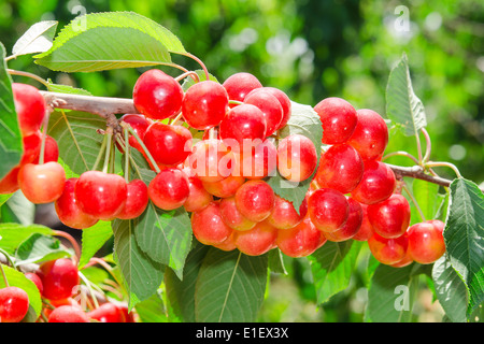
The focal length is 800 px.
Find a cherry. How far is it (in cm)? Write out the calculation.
Position in the image: (28, 108)
Opposite edges: (24, 84), (33, 132)
Apparent size = √((33 − 24)² + (132 − 84)²) = 49 px
Actual size ≈ 2.1 cm
Depth = focal length × actual size ÷ apparent size = 800 × 2.1 ÷ 49 = 34.3 cm
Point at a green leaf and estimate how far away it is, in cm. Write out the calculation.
Position in the image: (110, 43)
Opposite edges: (36, 56), (176, 38)
Apparent size = √((176 − 36)² + (56 − 38)²) = 141 px
Actual size ≈ 7.2 cm
Depth = focal length × actual size ÷ apparent size = 800 × 7.2 ÷ 141 = 40.9 cm
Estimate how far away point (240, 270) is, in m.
0.50
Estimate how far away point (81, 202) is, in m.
0.36
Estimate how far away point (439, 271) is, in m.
0.49
